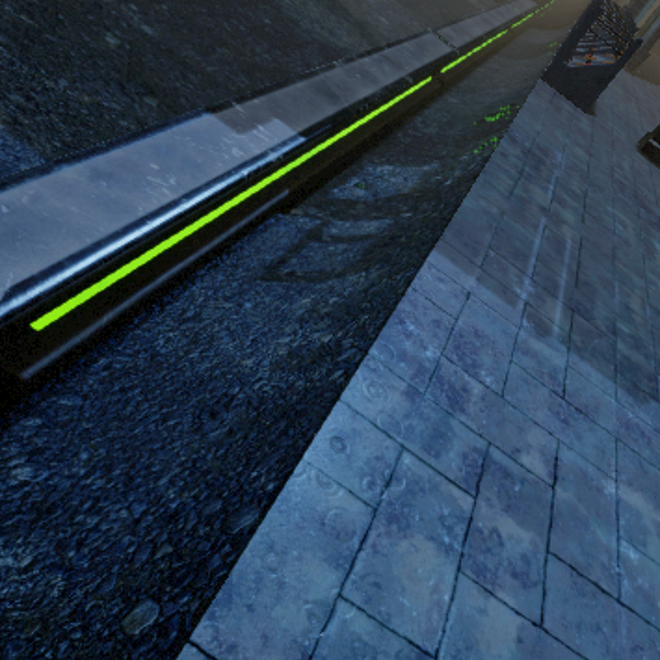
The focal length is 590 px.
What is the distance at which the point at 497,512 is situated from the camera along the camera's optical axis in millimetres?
2645

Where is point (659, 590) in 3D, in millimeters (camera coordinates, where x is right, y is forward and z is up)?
(1652, 2806, -1308)

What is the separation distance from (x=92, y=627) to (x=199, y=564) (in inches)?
16.3

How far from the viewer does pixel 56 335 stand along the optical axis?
3293mm

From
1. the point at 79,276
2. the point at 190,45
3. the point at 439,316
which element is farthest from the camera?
the point at 190,45

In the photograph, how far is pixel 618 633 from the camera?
2472 mm

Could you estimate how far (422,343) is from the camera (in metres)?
3.31

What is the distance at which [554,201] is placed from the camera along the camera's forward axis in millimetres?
6339

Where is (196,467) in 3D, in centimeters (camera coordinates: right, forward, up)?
(-62, 274, -65)

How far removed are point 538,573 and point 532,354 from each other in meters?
1.67

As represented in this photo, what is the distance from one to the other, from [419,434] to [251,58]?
657cm

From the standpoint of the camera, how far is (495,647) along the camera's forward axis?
2.12 metres

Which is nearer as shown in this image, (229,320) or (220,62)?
(229,320)

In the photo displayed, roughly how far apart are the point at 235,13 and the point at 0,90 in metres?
4.64

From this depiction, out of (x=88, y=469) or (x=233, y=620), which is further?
(x=88, y=469)

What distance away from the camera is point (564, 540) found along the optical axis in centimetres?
273

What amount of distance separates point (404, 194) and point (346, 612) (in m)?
5.06

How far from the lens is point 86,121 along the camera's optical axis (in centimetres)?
520

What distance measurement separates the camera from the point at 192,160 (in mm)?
4152

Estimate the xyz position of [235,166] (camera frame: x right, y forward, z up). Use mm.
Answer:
(-660, 4375, 1128)

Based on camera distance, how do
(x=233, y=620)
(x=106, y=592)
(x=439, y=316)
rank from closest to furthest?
(x=233, y=620), (x=106, y=592), (x=439, y=316)

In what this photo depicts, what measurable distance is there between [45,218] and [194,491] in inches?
63.1

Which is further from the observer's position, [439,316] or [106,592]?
[439,316]
